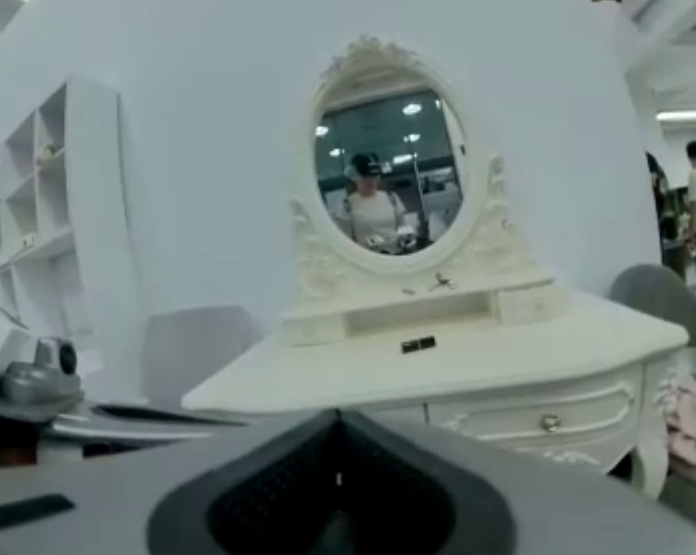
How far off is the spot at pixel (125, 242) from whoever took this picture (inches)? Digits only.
43.5
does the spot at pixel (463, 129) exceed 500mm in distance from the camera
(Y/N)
Y
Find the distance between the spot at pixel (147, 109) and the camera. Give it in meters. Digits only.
1.030
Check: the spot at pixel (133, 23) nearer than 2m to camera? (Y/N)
Y
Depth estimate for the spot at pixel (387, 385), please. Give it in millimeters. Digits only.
510
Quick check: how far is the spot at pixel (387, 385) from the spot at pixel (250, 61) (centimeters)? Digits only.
110.5
